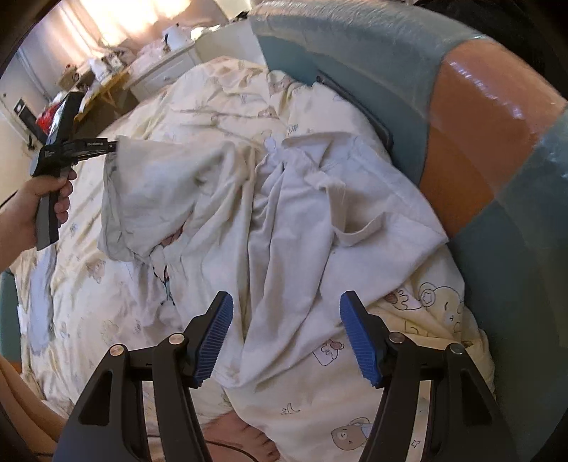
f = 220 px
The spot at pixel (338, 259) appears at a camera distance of 18.0 cm.
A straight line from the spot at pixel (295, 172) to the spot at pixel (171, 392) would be 20.5 cm long.
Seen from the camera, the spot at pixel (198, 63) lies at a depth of 94.4 cm.
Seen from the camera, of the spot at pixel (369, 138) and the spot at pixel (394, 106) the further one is the spot at pixel (369, 138).
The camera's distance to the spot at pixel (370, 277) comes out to 15.9 cm.
